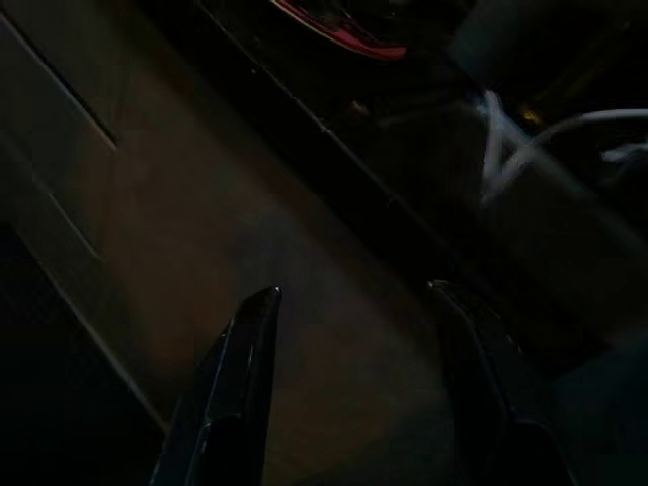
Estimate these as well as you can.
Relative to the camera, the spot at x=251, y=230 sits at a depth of 42 cm.
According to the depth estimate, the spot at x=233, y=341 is 8 cm from the camera.
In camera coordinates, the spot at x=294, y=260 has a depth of 39 cm.
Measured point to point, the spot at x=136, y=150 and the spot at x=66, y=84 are 16 cm apart.
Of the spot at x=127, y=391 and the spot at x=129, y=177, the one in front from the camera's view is the spot at x=129, y=177.
